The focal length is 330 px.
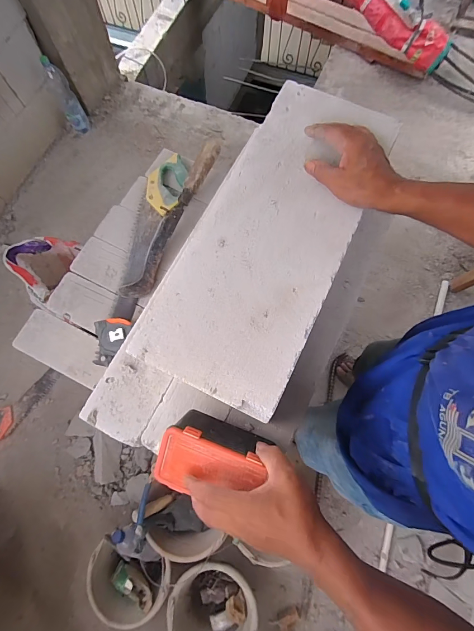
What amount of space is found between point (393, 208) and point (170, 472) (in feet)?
1.44

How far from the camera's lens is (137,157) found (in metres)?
1.60

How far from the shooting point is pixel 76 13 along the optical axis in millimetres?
1324

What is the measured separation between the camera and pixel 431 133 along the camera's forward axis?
1.58 m

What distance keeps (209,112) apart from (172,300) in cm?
159.4

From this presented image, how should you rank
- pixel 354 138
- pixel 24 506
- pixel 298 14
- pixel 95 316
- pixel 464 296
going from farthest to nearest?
pixel 298 14
pixel 464 296
pixel 24 506
pixel 95 316
pixel 354 138

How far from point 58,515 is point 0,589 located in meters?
0.26

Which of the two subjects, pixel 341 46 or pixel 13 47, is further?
pixel 341 46

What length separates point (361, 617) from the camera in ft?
0.97

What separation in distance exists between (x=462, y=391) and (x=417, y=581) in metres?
1.24

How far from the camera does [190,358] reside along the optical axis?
404mm

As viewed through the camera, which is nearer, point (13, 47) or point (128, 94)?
point (13, 47)

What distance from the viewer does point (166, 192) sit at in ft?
2.63

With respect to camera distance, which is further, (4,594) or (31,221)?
(31,221)

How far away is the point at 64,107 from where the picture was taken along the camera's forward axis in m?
1.50

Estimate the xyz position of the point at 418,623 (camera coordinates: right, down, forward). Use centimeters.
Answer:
(16.0, 27.2, 28.8)

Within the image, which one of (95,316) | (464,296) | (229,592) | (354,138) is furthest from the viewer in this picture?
(464,296)

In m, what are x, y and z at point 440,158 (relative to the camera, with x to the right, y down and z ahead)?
(0.959, -0.740, 1.543)

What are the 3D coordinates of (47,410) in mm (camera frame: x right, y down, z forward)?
(-716, 358, 1234)

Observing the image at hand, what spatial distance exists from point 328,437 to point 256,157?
1.648ft

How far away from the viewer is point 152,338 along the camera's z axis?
0.41m

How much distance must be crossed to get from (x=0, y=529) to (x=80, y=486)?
0.878 feet

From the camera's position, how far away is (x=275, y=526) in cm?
33.0
